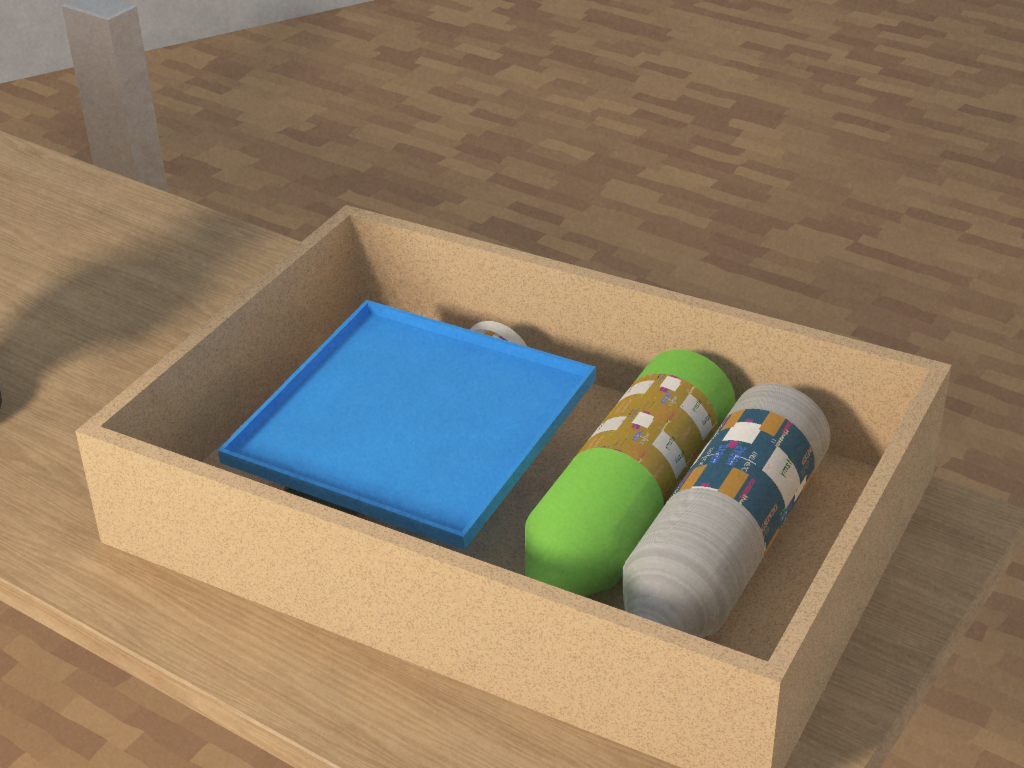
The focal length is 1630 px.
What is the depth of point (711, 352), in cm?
145.3
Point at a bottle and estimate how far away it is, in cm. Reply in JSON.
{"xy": [626, 473], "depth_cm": 130.3}
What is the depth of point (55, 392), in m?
1.555
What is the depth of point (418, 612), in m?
1.222
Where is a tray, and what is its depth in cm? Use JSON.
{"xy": [411, 421], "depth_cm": 138.5}
